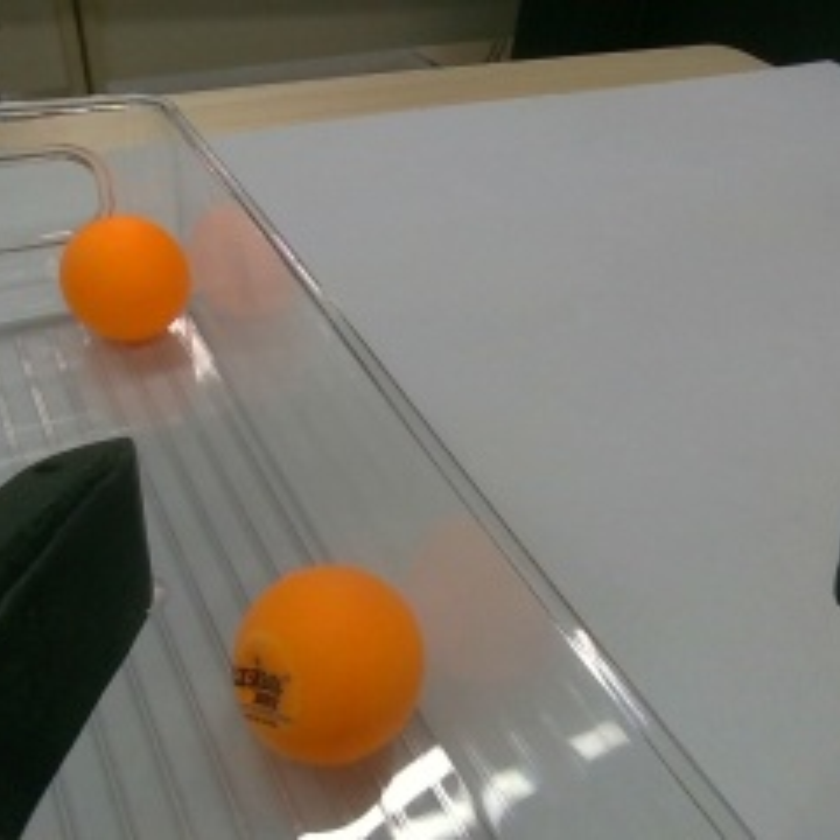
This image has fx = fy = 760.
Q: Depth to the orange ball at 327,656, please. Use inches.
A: 5.6 in
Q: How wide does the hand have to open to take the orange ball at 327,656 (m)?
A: 0.037 m
